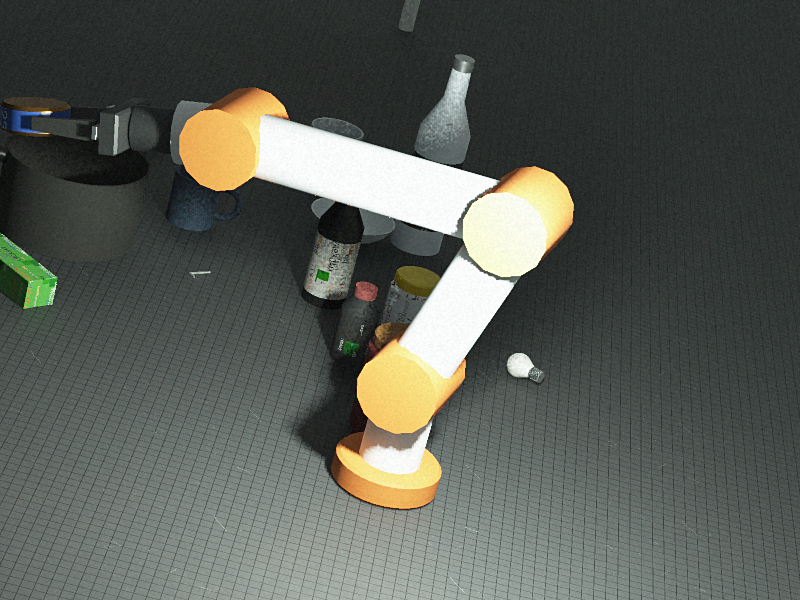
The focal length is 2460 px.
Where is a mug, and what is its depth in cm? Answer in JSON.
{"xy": [196, 203], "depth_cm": 350.3}
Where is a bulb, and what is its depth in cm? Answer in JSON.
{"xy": [523, 368], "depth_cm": 332.4}
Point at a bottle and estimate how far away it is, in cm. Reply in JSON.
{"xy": [333, 257], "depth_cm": 336.0}
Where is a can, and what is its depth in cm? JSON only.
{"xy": [28, 108], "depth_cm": 294.9}
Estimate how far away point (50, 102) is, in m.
2.994
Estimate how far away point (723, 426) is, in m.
3.365
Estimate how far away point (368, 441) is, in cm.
294.2
